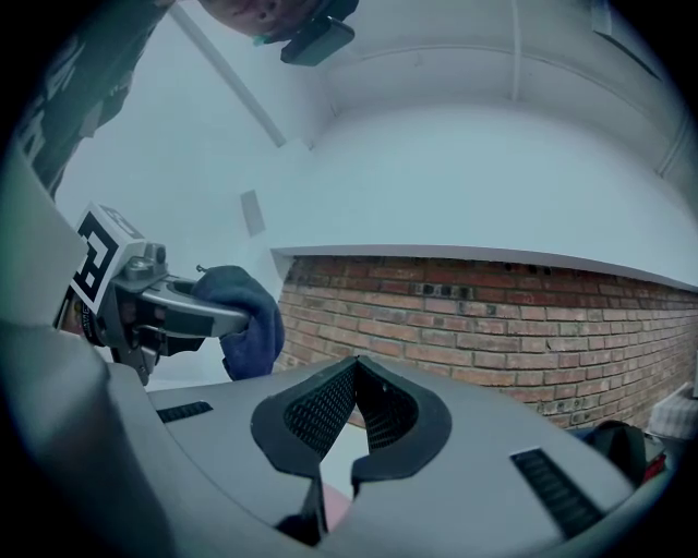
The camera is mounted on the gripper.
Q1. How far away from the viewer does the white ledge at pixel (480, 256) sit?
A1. 490 mm

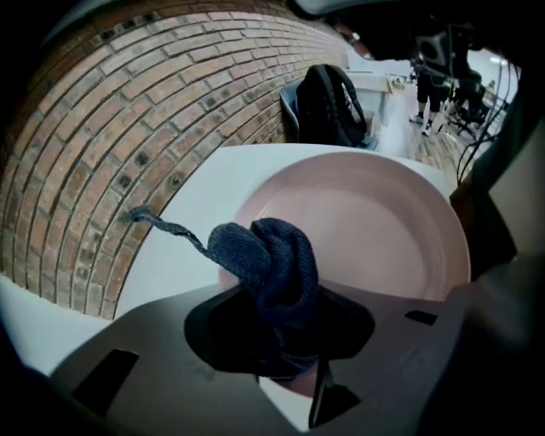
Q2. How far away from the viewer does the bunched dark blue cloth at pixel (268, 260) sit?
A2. 86 mm

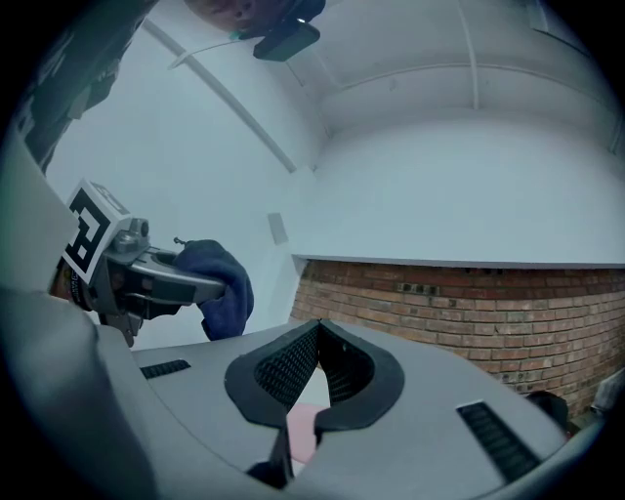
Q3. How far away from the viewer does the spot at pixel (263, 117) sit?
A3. 989 mm

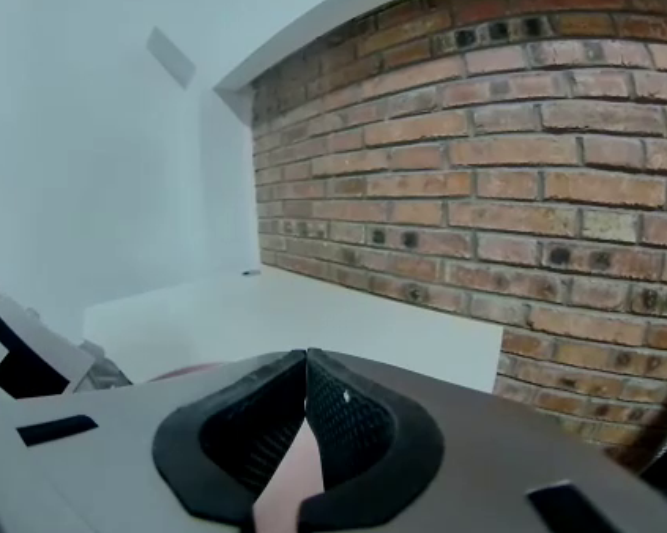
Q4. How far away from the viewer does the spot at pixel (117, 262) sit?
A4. 584 mm

